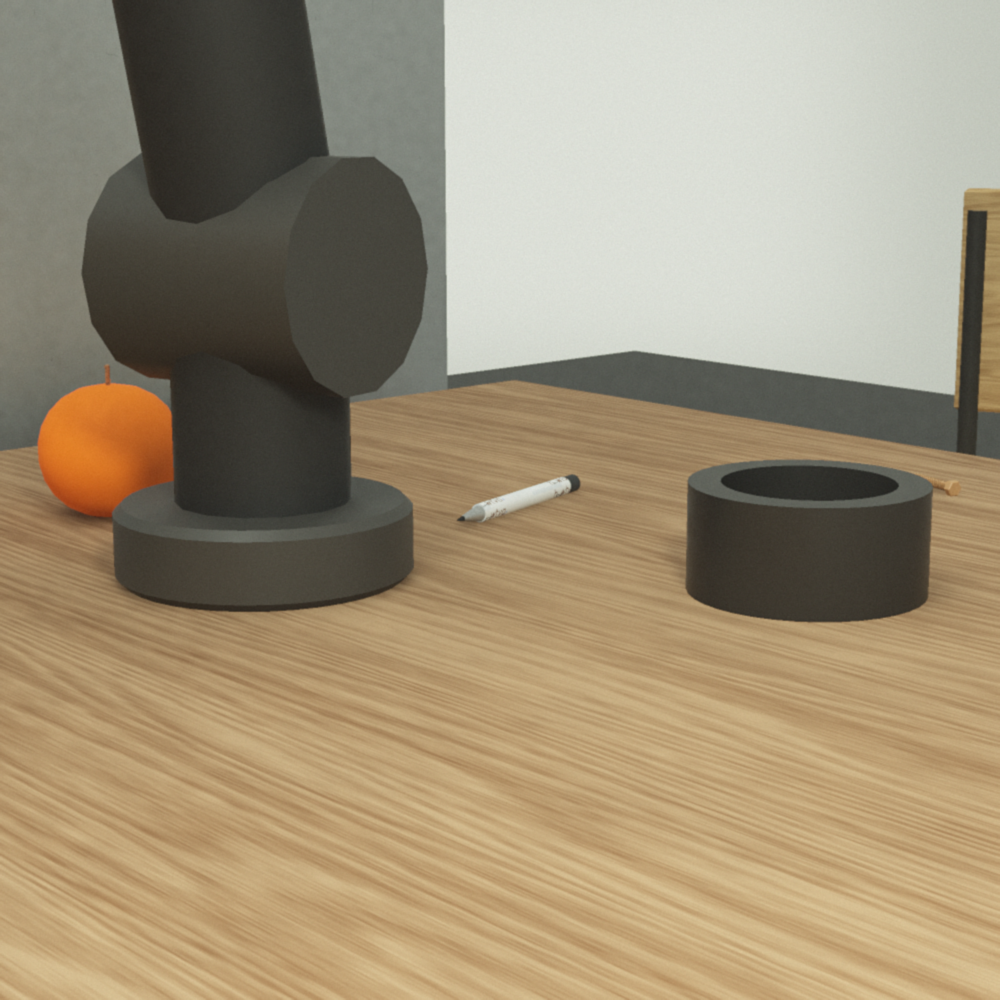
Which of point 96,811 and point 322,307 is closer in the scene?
point 96,811

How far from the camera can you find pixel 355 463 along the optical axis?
1.150 meters

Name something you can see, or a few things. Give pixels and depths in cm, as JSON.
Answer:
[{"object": "bolt", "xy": [945, 486], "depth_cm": 105.7}, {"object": "pen", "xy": [522, 499], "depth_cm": 102.1}]

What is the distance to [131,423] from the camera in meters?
0.982

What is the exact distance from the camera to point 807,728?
0.682 metres

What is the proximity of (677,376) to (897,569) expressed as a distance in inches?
235.50

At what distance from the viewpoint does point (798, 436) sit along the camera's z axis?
4.043 ft

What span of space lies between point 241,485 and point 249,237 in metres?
0.109

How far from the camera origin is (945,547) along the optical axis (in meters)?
0.943

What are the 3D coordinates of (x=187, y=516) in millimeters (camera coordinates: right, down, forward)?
(-134, 7, 852)

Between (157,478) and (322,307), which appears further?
(157,478)

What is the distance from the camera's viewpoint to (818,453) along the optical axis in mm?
1177

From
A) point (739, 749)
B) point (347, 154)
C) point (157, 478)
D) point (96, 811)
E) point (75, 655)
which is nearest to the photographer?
point (96, 811)

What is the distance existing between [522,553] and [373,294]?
0.156 m

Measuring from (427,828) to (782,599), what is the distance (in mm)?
268

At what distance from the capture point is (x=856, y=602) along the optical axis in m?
0.814

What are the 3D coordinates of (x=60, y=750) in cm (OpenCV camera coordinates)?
(-14.7, 8.4, 66.2)

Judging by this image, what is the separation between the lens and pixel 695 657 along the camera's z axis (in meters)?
0.766
